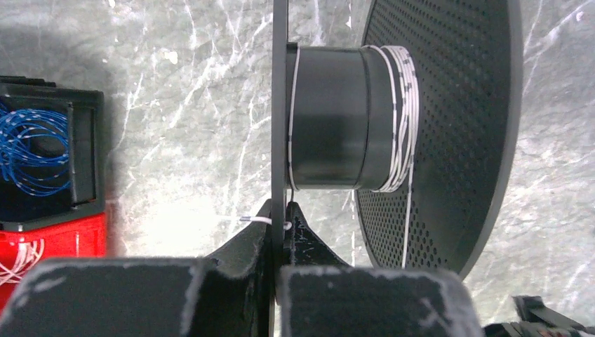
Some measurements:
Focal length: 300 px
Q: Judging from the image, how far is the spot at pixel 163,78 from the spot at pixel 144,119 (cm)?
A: 4.7
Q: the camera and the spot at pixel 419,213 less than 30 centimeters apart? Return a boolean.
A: true
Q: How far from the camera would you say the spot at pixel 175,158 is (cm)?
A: 32.7
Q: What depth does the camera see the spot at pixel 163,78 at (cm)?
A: 30.3
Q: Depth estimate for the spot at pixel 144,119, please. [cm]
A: 31.2
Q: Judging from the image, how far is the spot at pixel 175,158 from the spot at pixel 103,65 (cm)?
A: 11.1
